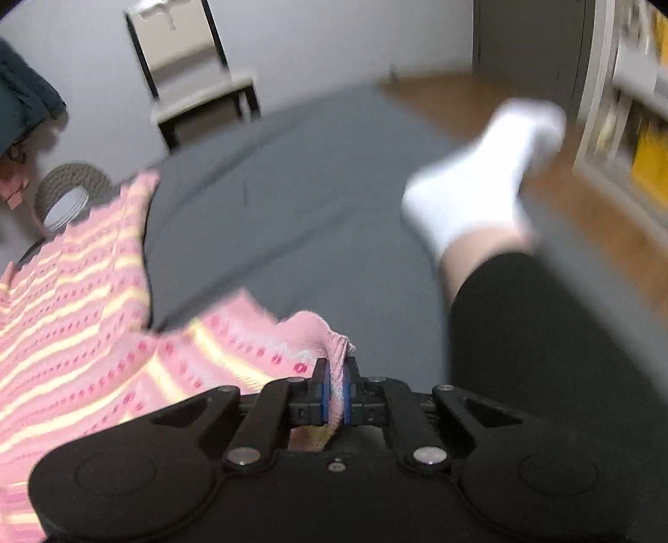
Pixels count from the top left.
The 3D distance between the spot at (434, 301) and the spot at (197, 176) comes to 39.5 centimetres.
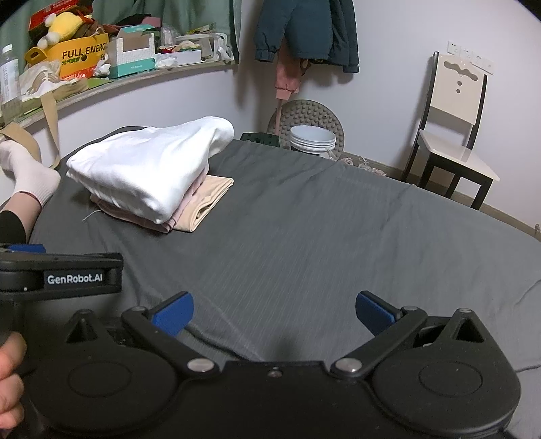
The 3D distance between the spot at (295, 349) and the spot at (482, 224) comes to 44.2 centimetres.
